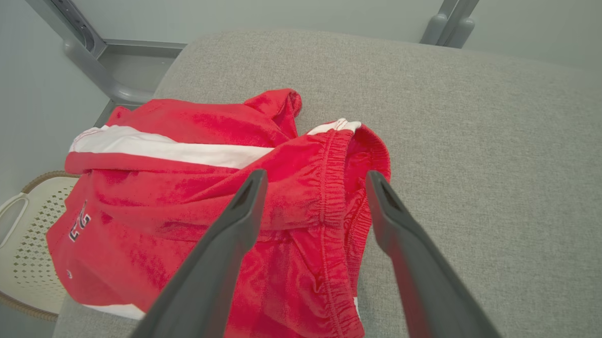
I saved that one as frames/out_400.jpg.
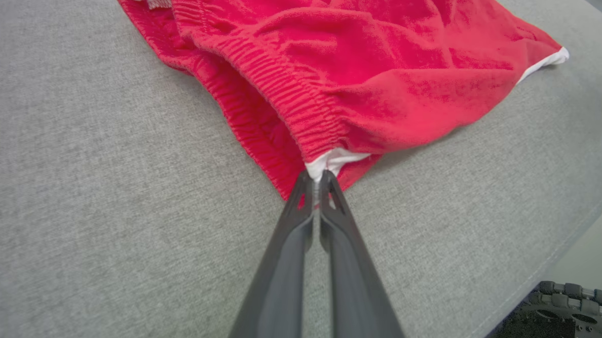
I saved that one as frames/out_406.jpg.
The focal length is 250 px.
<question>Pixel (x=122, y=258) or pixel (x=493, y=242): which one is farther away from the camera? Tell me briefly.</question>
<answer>As for pixel (x=122, y=258) and pixel (x=493, y=242), the farther away is pixel (x=493, y=242).</answer>
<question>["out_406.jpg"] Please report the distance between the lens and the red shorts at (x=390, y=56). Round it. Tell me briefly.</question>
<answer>The camera is separated from the red shorts at (x=390, y=56) by 6 inches.</answer>
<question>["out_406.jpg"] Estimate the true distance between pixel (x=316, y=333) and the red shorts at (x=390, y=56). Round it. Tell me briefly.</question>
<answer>From pixel (x=316, y=333) to the red shorts at (x=390, y=56) it is 6 inches.</answer>
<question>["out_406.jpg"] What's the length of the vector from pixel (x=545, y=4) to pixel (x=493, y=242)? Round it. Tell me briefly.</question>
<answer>The straight-line distance between pixel (x=545, y=4) and pixel (x=493, y=242) is 14 inches.</answer>
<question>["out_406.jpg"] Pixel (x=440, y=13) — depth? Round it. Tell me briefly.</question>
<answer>The distance from the camera to pixel (x=440, y=13) is 7 inches.</answer>
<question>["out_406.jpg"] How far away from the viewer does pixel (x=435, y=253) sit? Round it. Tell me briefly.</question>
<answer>Pixel (x=435, y=253) is at a depth of 5 inches.</answer>
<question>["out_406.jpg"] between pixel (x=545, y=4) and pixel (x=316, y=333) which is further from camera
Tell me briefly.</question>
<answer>Of the two, pixel (x=545, y=4) and pixel (x=316, y=333), the farther is pixel (x=545, y=4).</answer>
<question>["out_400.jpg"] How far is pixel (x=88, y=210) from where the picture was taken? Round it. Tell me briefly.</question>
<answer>Pixel (x=88, y=210) lies at roughly 7 inches from the camera.</answer>
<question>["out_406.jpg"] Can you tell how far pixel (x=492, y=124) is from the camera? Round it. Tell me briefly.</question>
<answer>Along the camera's viewing axis, pixel (x=492, y=124) is 7 inches out.</answer>
